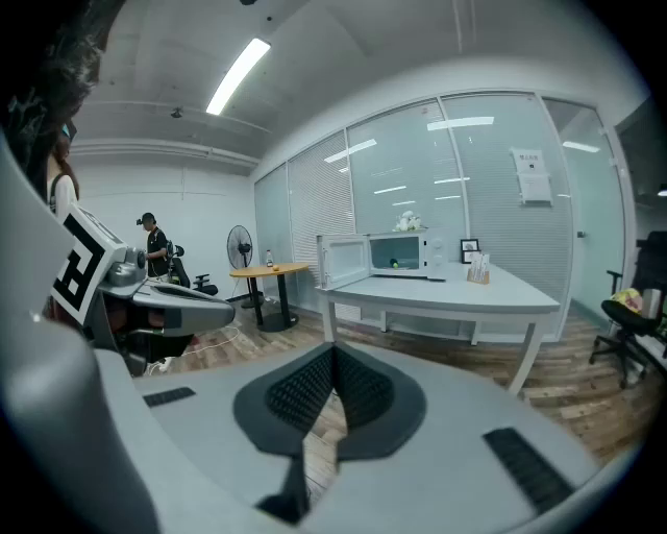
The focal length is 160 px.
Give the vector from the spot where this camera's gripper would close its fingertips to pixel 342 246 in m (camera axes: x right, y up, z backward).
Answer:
(0.048, 0.143, -0.646)

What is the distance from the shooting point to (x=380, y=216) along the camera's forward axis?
150.9 centimetres

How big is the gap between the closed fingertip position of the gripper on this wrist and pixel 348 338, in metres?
1.597

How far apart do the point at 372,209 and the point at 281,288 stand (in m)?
1.360

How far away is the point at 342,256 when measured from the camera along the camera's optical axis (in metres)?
0.755

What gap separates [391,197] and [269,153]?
8.108 ft

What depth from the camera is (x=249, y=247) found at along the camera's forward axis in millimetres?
2657

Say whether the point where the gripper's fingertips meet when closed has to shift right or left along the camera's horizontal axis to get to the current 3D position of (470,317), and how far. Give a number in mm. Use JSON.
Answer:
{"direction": "right", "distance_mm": 462}

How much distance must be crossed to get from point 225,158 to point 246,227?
139.1 cm

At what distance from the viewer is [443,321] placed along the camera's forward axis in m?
1.248

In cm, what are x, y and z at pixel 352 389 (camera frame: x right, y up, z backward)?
(1.1, -7.4, -7.9)

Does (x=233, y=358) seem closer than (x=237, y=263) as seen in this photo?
Yes

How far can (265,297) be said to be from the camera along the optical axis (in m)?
3.087

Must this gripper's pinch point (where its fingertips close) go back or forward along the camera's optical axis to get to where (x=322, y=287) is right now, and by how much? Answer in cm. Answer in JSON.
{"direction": "forward", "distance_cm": 59.0}

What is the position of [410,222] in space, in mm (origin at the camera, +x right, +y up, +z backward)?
(425, 237, -811)

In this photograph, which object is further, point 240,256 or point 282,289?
point 240,256

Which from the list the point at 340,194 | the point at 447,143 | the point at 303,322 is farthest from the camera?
the point at 303,322

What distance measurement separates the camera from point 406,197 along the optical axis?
4.358 feet

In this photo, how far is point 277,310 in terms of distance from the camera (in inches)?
95.14

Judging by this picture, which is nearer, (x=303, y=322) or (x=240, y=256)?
(x=303, y=322)

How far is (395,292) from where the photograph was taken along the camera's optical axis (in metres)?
0.611

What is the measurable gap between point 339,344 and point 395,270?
80.7 cm

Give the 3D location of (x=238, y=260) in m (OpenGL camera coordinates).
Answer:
(-1.762, 0.093, -2.645)

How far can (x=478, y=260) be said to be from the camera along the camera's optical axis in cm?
58.3

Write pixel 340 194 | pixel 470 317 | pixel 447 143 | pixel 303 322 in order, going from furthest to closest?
1. pixel 303 322
2. pixel 340 194
3. pixel 447 143
4. pixel 470 317

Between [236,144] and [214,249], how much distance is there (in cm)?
213.5

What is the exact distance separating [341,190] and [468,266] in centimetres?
148.2
